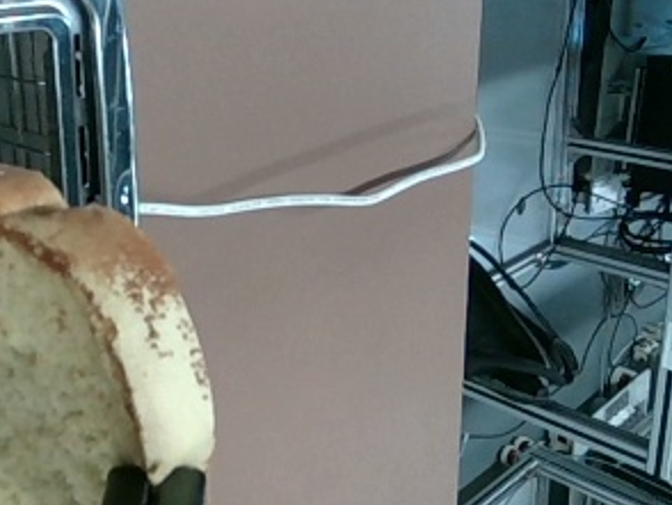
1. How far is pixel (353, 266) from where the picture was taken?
709 mm.
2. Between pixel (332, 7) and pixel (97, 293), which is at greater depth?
Pixel (332, 7).
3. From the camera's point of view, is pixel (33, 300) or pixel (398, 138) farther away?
Pixel (398, 138).
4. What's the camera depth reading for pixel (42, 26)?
263 mm.
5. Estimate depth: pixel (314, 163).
645 mm.
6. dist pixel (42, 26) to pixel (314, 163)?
390 mm.
